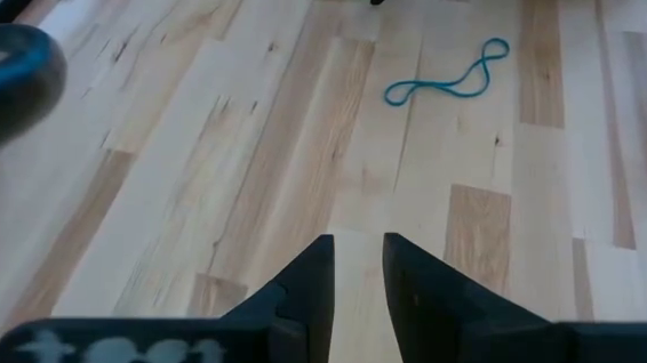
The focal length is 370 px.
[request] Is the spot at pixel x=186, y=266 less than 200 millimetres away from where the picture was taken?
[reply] no
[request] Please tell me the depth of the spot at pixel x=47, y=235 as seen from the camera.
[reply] Maybe 289 millimetres.
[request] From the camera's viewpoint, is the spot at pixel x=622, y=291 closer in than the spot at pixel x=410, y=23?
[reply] yes
